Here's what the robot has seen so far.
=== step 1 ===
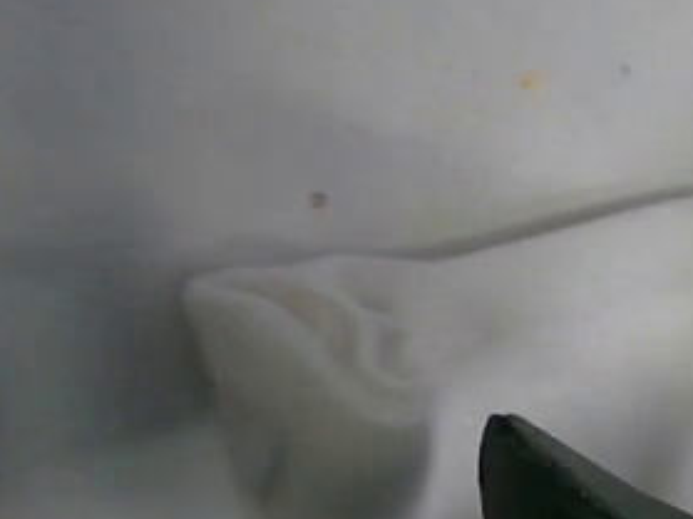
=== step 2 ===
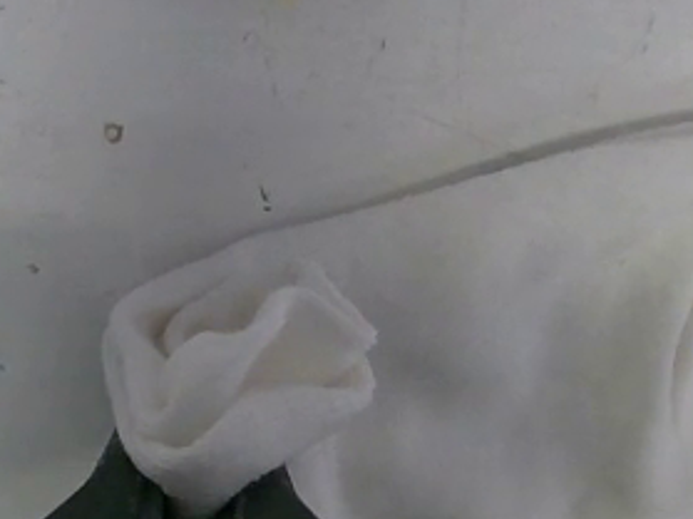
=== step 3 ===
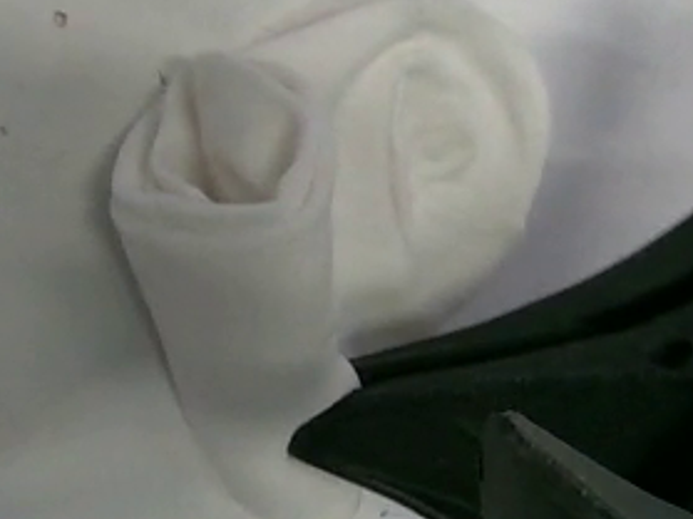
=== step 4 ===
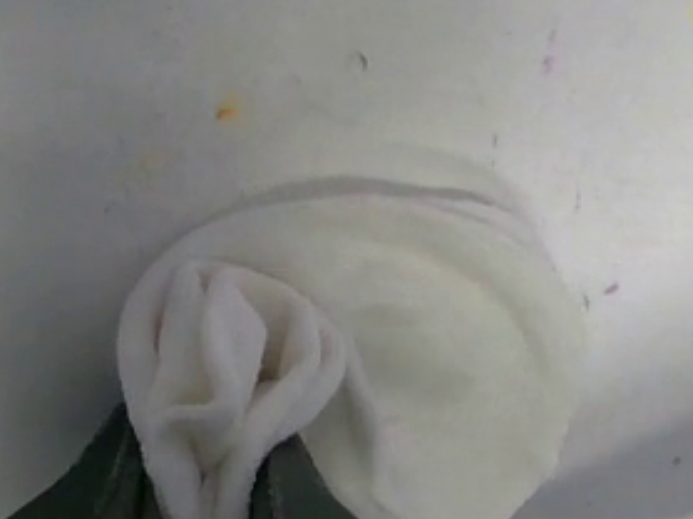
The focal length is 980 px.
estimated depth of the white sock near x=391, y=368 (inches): 7
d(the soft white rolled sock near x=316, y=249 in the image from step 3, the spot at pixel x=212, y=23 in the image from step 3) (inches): 2
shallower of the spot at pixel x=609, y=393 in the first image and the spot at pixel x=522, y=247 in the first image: spot at pixel x=522, y=247 in the first image
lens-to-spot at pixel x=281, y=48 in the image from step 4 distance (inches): 5
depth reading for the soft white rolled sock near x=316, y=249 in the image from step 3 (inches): 8
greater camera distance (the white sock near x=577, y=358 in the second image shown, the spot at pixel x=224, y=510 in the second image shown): white sock near x=577, y=358 in the second image shown
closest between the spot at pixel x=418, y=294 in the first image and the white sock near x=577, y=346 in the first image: spot at pixel x=418, y=294 in the first image
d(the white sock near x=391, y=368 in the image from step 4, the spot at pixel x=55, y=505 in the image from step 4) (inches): 3
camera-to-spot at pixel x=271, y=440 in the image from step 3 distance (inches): 9
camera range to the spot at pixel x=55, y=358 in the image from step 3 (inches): 7
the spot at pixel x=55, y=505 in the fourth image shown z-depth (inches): 4
